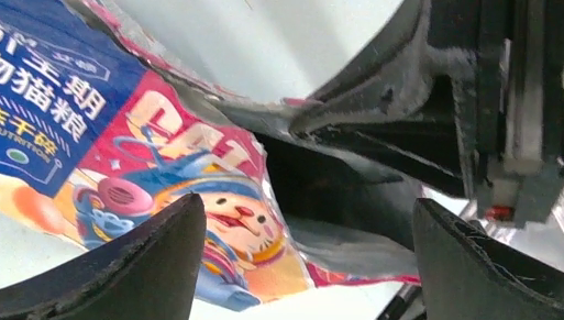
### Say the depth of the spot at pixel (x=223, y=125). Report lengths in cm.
19.3

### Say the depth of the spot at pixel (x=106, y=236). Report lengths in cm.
29.8

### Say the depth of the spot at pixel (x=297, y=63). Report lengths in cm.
54.7

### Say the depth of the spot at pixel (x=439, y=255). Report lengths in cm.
11.7

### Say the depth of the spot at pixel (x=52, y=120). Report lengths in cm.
23.5

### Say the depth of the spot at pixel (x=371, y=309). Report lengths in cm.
55.8

